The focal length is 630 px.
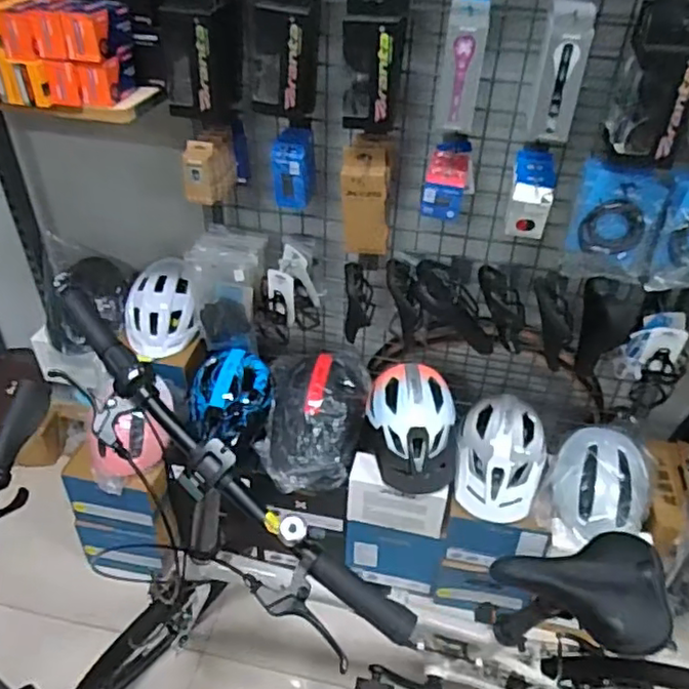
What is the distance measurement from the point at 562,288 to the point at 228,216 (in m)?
0.802

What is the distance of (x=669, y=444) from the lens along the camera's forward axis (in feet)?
5.372

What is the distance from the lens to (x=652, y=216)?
116.8cm

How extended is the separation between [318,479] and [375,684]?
0.474 metres

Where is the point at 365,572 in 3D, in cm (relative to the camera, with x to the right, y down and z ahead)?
(5.5, 60.0, 166.5)

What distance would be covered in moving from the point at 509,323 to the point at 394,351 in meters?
0.364

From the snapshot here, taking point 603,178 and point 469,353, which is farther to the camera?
point 469,353

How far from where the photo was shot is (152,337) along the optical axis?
1.640m

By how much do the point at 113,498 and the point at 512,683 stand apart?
98.4 centimetres

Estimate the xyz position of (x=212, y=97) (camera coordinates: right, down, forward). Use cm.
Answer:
(-24.1, -45.2, 115.9)

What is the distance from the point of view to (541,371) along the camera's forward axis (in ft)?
5.219

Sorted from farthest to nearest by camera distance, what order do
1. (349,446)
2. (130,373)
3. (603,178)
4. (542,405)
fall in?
(542,405), (349,446), (603,178), (130,373)

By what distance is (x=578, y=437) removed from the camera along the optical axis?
1.511 m

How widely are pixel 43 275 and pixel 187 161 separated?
2.474 ft

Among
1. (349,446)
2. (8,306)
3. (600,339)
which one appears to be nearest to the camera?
(600,339)

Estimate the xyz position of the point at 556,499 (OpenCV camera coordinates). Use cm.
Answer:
(48.9, 35.9, 146.2)

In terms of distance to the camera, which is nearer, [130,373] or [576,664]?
[130,373]

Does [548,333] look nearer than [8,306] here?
Yes

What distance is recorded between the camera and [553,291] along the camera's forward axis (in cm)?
133.7

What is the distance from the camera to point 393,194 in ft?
4.551

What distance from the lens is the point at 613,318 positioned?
4.176 ft

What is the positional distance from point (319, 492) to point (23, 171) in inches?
42.99

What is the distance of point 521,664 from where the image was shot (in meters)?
1.163
